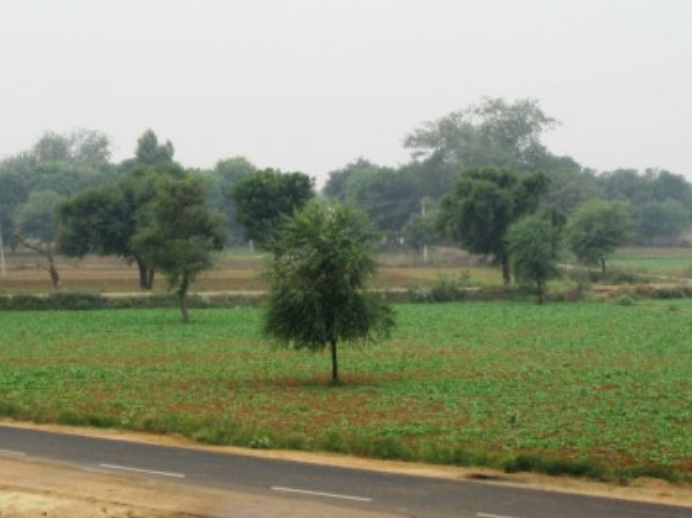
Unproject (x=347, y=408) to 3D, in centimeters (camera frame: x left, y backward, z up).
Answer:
(-6, -3546, -485)

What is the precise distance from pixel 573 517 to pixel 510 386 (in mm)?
19552

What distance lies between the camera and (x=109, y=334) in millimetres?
62363

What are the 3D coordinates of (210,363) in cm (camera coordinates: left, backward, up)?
(606, -4845, -466)

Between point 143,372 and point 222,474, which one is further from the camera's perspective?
point 143,372

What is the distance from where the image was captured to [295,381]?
140 feet

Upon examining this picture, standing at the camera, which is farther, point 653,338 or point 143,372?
point 653,338

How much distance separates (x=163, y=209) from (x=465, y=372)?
31500mm

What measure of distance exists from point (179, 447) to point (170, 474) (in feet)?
12.1

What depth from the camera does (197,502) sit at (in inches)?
868

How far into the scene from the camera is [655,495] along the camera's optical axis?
23394 mm

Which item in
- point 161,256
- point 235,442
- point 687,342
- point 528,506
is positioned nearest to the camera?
point 528,506

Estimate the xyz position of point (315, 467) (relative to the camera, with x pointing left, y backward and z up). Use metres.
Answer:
(0.72, -25.87, -4.94)

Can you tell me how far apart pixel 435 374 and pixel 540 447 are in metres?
16.6

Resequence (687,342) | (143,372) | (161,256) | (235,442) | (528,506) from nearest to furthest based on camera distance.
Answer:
(528,506), (235,442), (143,372), (687,342), (161,256)

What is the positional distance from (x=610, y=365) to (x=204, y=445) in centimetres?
2442

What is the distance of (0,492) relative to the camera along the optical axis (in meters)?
22.6

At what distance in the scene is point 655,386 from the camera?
40850mm

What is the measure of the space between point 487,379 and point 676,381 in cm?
722

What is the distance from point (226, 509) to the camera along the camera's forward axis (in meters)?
21.5

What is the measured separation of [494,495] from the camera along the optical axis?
23044mm

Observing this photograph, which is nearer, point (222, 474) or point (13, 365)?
point (222, 474)

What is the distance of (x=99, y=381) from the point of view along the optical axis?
138ft
